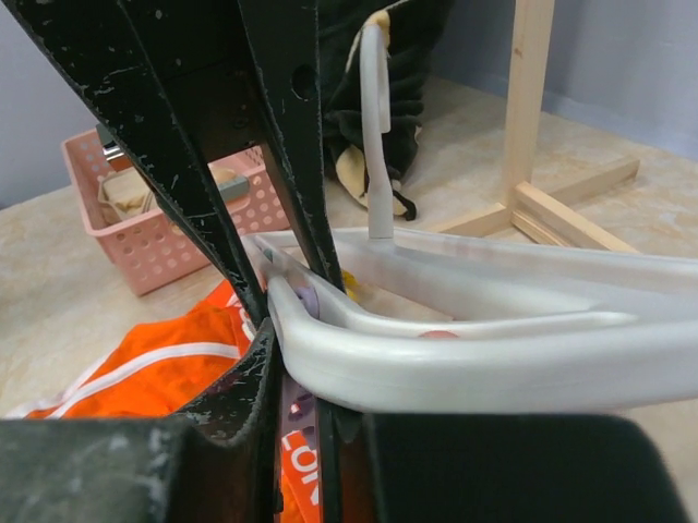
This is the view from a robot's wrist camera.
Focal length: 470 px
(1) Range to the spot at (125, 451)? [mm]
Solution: 31 mm or so.
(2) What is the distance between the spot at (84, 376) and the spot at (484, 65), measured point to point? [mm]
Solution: They're about 655 mm apart.
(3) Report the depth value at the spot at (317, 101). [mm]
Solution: Somewhere near 129 mm.
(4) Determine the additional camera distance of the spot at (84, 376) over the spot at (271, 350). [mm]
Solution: My estimate is 244 mm.
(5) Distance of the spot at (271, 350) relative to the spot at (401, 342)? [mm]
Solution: I get 46 mm.
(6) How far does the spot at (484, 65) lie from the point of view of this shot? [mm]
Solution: Around 705 mm.
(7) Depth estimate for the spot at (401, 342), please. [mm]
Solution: I'd estimate 76 mm.
